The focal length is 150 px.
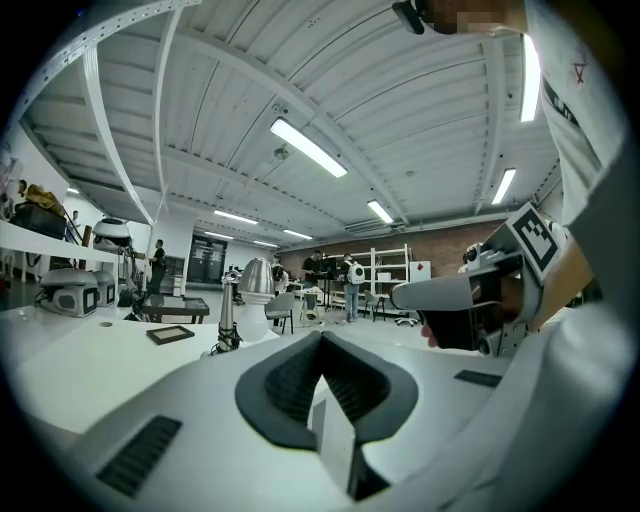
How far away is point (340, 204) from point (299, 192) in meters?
1.104

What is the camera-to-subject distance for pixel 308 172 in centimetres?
258.1

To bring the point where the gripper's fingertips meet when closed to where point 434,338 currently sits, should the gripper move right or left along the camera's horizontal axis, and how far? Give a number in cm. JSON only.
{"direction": "right", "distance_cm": 11.7}

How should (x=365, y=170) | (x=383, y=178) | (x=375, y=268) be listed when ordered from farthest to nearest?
(x=375, y=268) > (x=383, y=178) > (x=365, y=170)

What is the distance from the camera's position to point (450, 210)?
3.255 metres

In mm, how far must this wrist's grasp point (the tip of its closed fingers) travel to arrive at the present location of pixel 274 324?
2910

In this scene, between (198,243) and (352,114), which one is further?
(198,243)

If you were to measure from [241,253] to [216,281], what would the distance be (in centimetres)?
139.4

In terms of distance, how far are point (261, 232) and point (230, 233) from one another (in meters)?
1.157

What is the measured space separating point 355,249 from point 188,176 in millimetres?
5306

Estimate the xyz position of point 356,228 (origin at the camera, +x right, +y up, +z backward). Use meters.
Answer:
(1.270, 0.817, -4.815)

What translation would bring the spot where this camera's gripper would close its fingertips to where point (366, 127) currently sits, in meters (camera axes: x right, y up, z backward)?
(0.623, 1.685, -1.457)

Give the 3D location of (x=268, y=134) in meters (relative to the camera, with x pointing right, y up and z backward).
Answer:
(-0.688, 1.668, -1.736)

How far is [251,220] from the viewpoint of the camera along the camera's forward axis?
13.121 feet

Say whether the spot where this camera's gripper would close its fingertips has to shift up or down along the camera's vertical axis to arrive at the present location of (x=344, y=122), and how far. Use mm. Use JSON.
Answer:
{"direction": "up", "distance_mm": 1697}

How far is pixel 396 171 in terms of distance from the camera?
230.5 cm

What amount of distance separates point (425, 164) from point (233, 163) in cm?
333.5

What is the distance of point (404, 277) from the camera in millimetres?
3946

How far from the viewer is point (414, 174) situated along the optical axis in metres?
2.299

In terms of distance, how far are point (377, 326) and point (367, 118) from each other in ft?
12.118

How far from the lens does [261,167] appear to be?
2.071m

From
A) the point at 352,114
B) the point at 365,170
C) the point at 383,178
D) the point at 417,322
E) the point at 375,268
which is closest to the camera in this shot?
the point at 352,114

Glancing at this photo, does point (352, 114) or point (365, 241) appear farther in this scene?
point (365, 241)

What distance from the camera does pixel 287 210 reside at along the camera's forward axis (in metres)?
4.161

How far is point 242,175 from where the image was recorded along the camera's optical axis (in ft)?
8.438

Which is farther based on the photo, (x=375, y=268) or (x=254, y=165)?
(x=375, y=268)

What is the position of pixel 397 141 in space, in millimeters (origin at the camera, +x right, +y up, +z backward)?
(1128, 1586, -1699)
